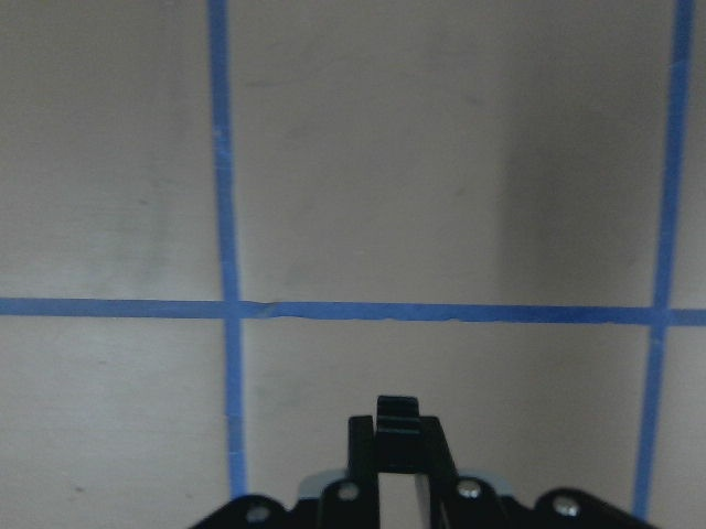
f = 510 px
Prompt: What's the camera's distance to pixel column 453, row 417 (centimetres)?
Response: 29.6 cm

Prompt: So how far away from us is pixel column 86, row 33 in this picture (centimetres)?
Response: 26.0 cm

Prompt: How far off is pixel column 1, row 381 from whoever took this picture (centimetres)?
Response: 28.9 cm

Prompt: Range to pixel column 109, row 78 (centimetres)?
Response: 26.4 cm

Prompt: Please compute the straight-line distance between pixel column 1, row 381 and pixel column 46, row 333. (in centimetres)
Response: 4.1 cm

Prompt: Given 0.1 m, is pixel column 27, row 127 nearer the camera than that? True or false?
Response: False

